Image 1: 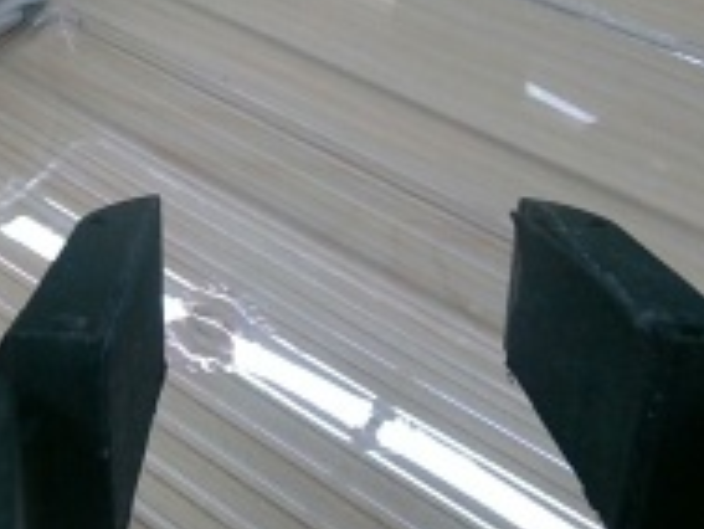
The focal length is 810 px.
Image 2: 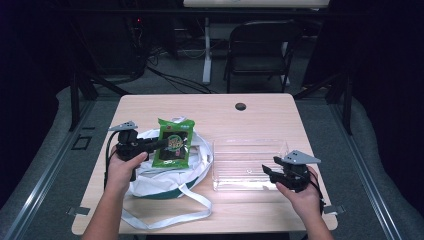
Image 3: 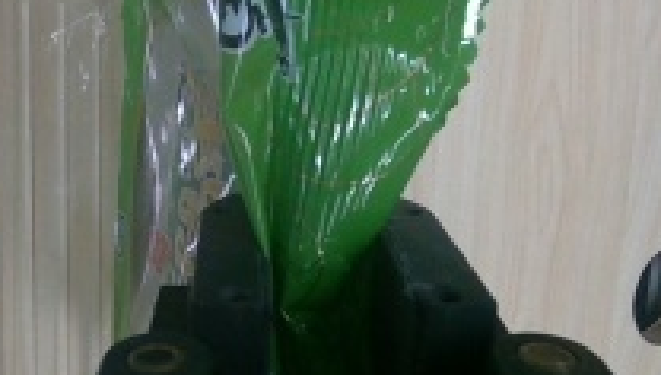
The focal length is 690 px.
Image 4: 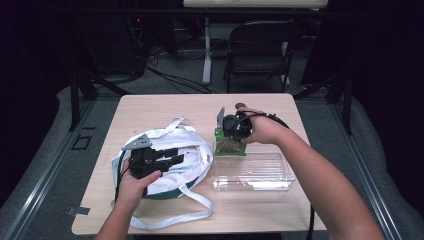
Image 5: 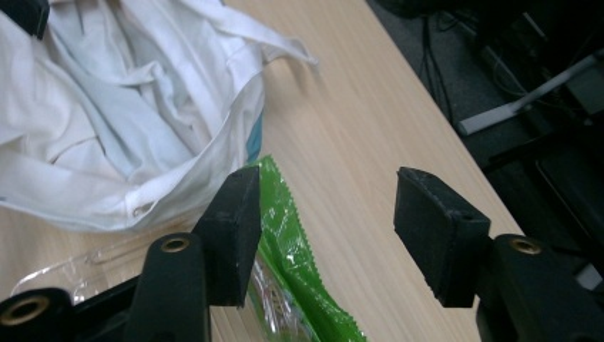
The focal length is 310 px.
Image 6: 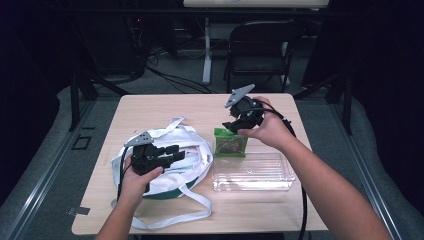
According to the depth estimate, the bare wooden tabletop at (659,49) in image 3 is 0.318 m from the camera.
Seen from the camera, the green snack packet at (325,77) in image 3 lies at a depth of 0.071 m.
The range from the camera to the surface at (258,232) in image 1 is 0.232 m.
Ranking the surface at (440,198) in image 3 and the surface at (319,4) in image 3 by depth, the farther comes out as the surface at (440,198) in image 3.
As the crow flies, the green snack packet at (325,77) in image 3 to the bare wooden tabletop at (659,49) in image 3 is 0.289 m.
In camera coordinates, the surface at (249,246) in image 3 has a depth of 0.074 m.
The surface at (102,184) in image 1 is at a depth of 0.237 m.
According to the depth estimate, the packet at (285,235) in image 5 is 0.163 m from the camera.
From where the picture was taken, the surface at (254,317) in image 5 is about 0.275 m away.
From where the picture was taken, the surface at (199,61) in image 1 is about 0.271 m away.
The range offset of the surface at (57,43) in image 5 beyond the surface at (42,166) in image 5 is 0.040 m.
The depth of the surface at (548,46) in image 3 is 0.289 m.
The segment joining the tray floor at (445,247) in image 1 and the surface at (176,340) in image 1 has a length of 0.080 m.
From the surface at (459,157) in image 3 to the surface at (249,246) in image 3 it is 0.211 m.
